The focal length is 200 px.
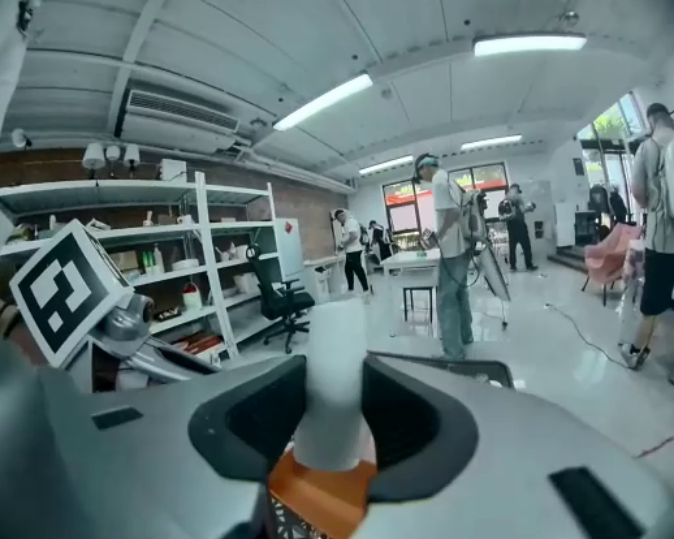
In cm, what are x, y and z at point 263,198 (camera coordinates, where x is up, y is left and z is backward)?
(121.8, 126.7, -311.5)

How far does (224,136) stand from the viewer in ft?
6.245

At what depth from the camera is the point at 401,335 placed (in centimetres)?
199.4

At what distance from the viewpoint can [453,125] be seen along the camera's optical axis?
2614 millimetres

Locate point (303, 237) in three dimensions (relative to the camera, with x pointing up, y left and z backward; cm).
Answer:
(68.7, 71.4, -412.5)

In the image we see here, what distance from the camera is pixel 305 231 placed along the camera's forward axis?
164.48 inches

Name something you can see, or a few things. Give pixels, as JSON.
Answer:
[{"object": "box", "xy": [324, 496]}]

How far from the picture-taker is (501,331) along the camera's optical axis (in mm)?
1547

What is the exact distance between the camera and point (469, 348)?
4.880ft

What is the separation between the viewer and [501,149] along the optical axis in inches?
134.63

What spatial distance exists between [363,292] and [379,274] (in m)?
1.696

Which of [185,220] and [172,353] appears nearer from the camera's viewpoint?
[172,353]

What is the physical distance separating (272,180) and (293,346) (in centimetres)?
297.5

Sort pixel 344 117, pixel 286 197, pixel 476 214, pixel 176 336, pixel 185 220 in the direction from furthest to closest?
pixel 286 197, pixel 344 117, pixel 176 336, pixel 185 220, pixel 476 214

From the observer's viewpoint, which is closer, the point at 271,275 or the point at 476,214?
the point at 476,214

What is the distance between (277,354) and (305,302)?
2.052ft

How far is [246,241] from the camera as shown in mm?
2818

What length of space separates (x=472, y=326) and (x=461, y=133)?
3.230 metres
